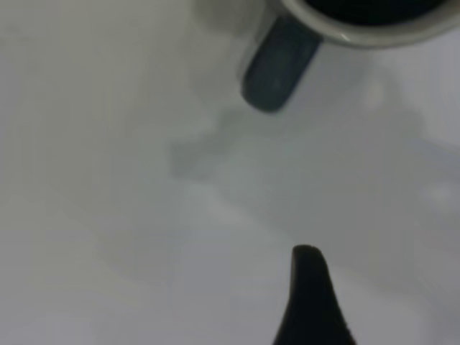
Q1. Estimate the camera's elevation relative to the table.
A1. 9.5 inches

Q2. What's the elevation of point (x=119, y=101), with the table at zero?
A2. 0.0 inches

